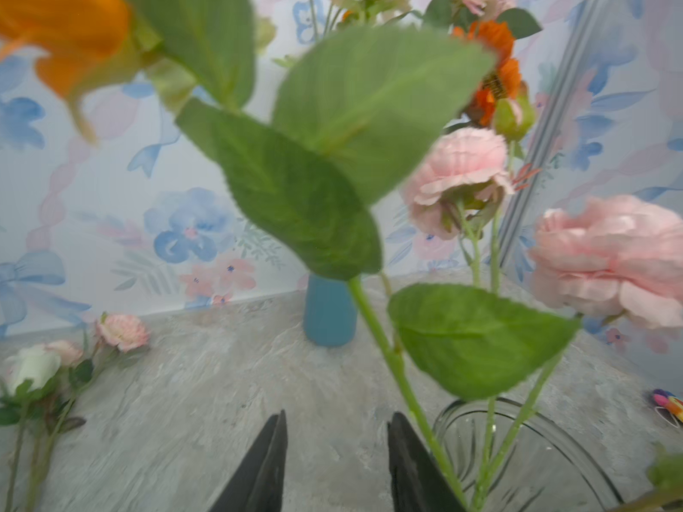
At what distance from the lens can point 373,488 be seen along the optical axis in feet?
1.09

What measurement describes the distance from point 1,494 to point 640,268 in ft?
1.88

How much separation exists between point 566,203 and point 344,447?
2.393ft

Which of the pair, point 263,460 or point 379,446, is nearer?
point 263,460

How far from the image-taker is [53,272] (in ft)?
1.53

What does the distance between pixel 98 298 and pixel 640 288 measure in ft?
2.27

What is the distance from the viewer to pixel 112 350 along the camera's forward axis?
436 mm

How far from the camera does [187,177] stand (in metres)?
0.49

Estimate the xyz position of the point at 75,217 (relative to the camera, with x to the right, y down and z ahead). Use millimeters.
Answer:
(-420, -56, 448)

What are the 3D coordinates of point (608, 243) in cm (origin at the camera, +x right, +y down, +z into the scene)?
(13.7, -0.6, 15.0)

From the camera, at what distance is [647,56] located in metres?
0.56

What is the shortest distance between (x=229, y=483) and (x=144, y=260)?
0.56m

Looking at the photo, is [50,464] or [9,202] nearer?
[50,464]

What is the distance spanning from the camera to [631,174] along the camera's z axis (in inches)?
23.39

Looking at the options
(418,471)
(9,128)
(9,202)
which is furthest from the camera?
(9,202)

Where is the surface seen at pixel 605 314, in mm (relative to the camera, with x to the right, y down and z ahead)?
(141, 29, 155)

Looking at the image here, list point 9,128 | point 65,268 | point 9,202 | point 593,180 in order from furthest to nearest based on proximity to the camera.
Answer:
1. point 593,180
2. point 65,268
3. point 9,202
4. point 9,128

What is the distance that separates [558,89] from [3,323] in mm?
1181

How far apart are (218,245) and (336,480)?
0.42 m

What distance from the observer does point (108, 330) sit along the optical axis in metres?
0.42

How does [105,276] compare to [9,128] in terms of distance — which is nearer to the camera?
[9,128]

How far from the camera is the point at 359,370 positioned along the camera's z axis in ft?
1.56

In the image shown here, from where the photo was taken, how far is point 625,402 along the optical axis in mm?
475
